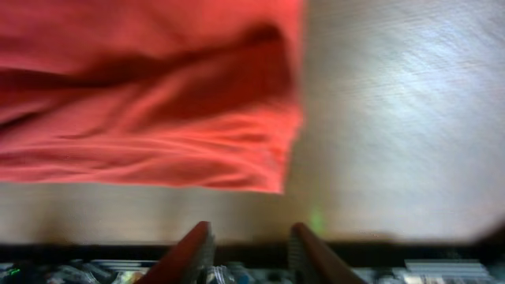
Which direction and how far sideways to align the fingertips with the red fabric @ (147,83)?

left: 6.4 centimetres

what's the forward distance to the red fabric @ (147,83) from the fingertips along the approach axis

8.6 centimetres

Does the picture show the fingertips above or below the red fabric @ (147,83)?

below

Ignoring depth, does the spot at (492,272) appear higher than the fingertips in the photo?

no

